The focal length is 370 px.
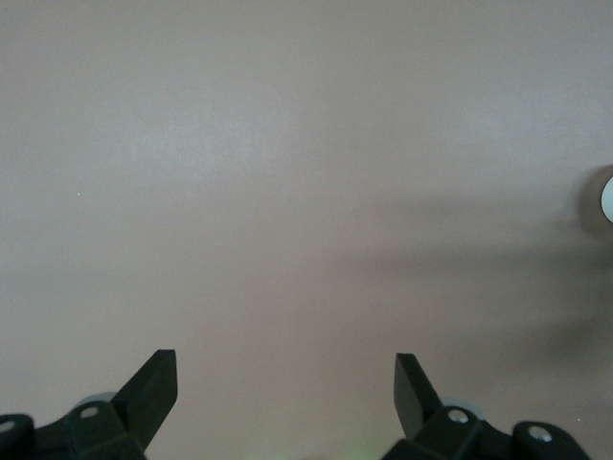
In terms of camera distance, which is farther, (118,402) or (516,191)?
(516,191)

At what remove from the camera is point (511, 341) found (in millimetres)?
636

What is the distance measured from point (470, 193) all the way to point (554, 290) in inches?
8.75

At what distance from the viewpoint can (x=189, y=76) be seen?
0.58 meters

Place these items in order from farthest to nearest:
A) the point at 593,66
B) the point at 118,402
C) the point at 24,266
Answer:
the point at 24,266 > the point at 593,66 > the point at 118,402

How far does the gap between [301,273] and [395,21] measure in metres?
0.42

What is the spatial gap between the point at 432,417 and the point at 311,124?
1.752ft

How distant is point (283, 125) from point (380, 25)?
210mm

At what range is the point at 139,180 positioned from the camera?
2.008 ft

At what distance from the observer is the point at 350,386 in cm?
65.9

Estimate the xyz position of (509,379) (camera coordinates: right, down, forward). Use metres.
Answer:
(0.351, 0.256, 0.646)

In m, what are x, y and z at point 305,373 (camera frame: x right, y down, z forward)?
(-0.008, 0.247, 0.658)

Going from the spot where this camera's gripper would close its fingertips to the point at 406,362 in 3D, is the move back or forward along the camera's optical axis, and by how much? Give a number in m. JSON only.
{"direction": "back", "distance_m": 0.023}

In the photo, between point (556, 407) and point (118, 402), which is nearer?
point (118, 402)

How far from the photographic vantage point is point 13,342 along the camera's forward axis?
2.180 ft

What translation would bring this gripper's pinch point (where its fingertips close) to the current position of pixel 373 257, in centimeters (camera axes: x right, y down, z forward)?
(11.6, -2.4, 45.7)

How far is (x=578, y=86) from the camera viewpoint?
56.8 cm

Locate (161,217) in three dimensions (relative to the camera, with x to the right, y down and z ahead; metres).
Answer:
(-0.248, -0.029, 0.621)

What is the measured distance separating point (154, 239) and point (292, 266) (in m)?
0.24

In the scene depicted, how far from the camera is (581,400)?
0.65 m

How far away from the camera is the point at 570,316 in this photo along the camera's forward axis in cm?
62.6

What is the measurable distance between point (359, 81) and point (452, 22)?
0.16 meters

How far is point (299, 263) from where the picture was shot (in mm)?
626

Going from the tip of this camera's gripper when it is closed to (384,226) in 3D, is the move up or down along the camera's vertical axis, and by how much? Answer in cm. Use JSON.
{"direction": "up", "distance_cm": 7.5}

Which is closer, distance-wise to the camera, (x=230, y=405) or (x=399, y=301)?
(x=399, y=301)

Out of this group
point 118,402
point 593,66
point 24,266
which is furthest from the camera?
point 24,266

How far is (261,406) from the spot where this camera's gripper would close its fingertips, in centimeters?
57.0
